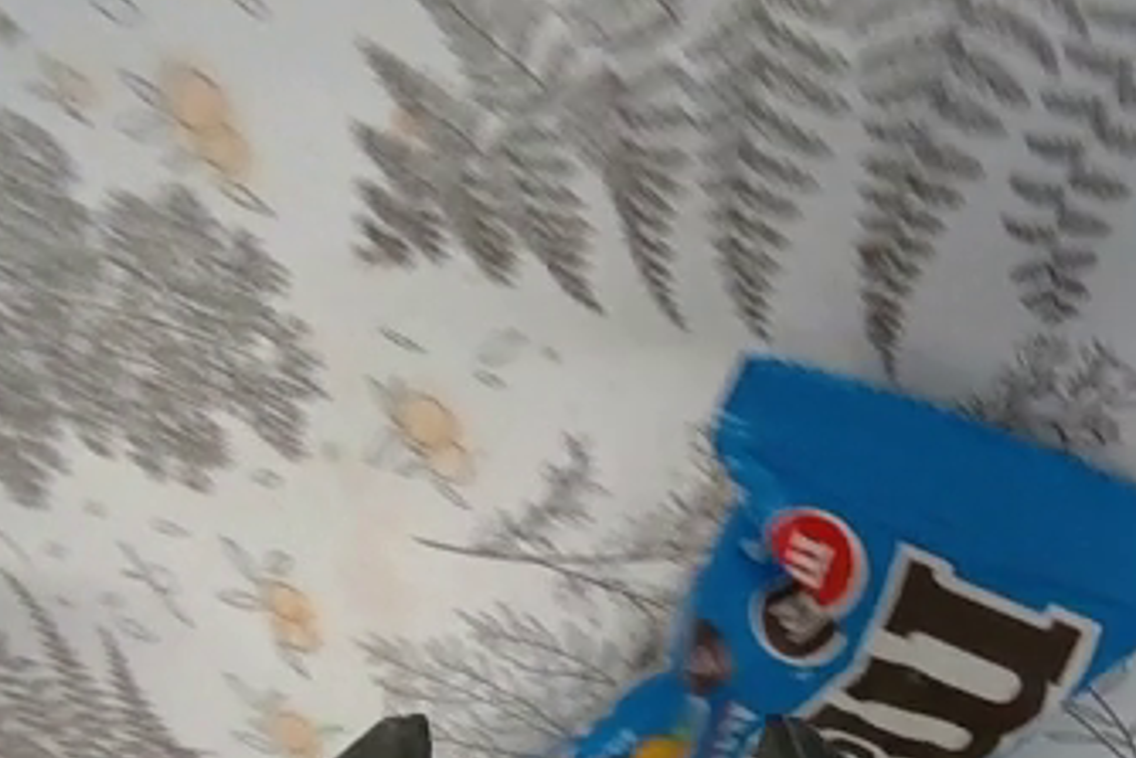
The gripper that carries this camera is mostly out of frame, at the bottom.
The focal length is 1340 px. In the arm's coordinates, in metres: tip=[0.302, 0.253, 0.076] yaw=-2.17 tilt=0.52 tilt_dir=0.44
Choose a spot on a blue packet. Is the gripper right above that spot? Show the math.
Blue packet: pixel (916, 579)
Spot straight below the gripper: (720, 576)
Gap right in the image ≈ 0.025 m
Gap up in the image ≈ 0.005 m
Image right, in the arm's axes = (cos(yaw), sin(yaw)) = (cos(-2.17), sin(-2.17)) = (-0.564, -0.826)
Image up, in the arm's axes = (-sin(yaw), cos(yaw)) = (0.826, -0.564)
Move = gap right × image right + gap up × image up = 0.025 × (-0.564, -0.826) + 0.005 × (0.826, -0.564) = (-0.010, -0.023) m
Goal = tip + move = (0.302, 0.253) + (-0.010, -0.023) = (0.292, 0.230) m
Length of the move = √((-0.010)² + (-0.023)²) = 0.025 m
Lined up (within 0.02 m)? 0.025 ≥ 0.02, so no
